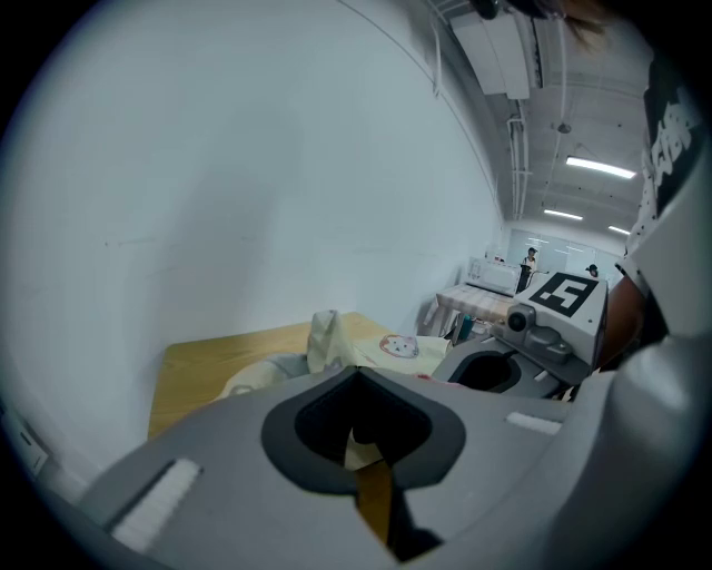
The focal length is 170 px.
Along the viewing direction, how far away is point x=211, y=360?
Around 10.8 in.

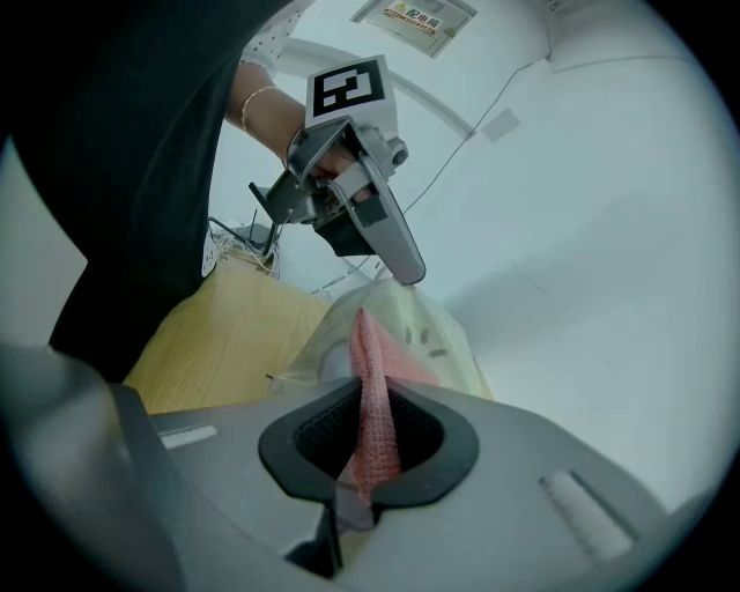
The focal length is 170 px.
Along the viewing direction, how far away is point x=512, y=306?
Around 15.0 in.

